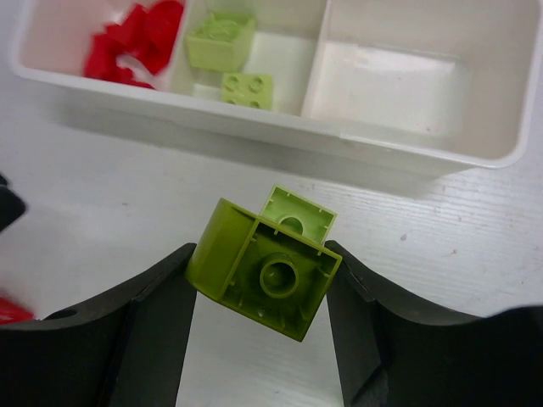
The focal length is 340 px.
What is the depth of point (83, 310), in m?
0.08
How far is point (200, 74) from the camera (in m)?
0.24
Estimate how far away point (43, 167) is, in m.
0.26
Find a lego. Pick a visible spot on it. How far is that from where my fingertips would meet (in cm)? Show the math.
Where the fingertips would meet: pixel (261, 249), depth ≈ 14.9 cm
Lego: pixel (243, 89), depth ≈ 21.4 cm
Ahead = object depth − fingertip depth = 21.4 − 14.9 = 6.5 cm
Right of the fingertips ≈ -1.3 cm
Down from the fingertips ≈ -9.4 cm
Straight-line distance = √(ahead² + right² + down²) = √(6.5² + (-1.3)² + (-9.4)²) = 11.5 cm
